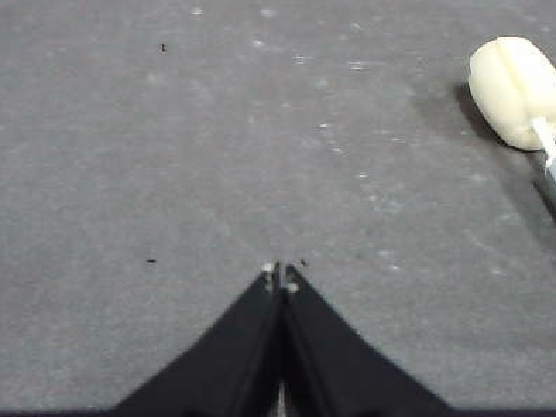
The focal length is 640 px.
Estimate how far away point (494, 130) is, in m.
0.435
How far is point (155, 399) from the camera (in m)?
0.081
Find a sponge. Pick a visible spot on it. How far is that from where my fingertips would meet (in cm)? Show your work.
Where the fingertips would meet: pixel (285, 312), depth ≈ 12.3 cm
Sponge: pixel (515, 85), depth ≈ 39.9 cm
Forward = object depth - fingertip depth = 39.9 - 12.3 = 27.6 cm
Right of the fingertips ≈ 14.5 cm
Down from the fingertips ≈ -7.5 cm
Distance = √(forward² + right² + down²) = √(27.6² + 14.5² + (-7.5)²) = 32.1 cm
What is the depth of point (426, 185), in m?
0.376
